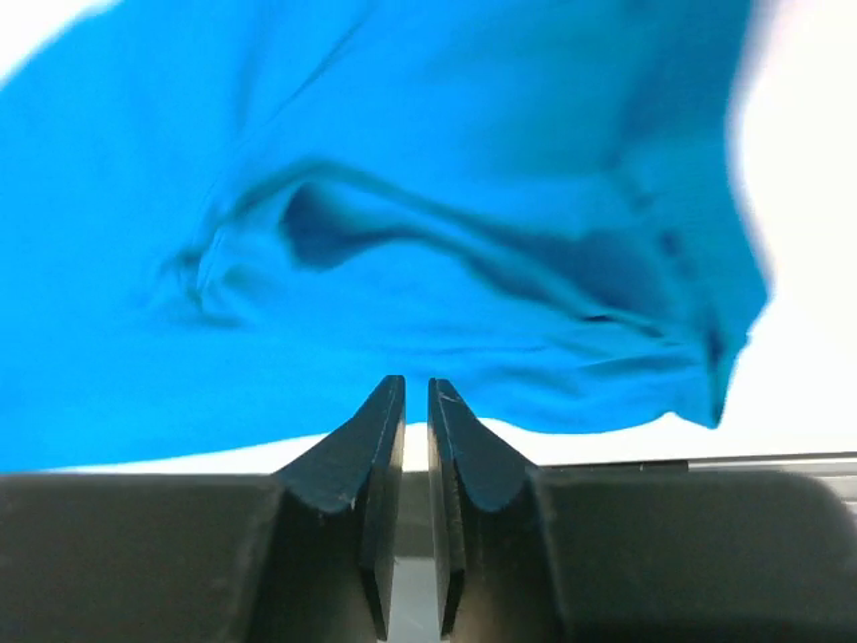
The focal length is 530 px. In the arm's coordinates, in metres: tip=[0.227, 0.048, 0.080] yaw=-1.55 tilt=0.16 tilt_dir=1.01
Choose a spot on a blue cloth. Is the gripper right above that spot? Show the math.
Blue cloth: pixel (275, 206)
Spot straight below the gripper: (443, 231)
Error right in the image: about -0.067 m
Error up in the image: about 0.003 m
Image right, in the arm's axes = (cos(yaw), sin(yaw)) = (cos(-1.55), sin(-1.55)) = (0.021, -1.000)
Image up, in the arm's axes = (-sin(yaw), cos(yaw)) = (1.000, 0.021)
Move = error right * image right + error up * image up = -0.067 * (0.021, -1.000) + 0.003 * (1.000, 0.021) = (0.002, 0.067) m
Target = tip + move = (0.227, 0.048) + (0.002, 0.067) = (0.229, 0.115) m
Distance to move = sqrt(0.002^2 + 0.067^2) = 0.067 m
Lined up (within 0.02 m)? 0.067 >= 0.02, so no
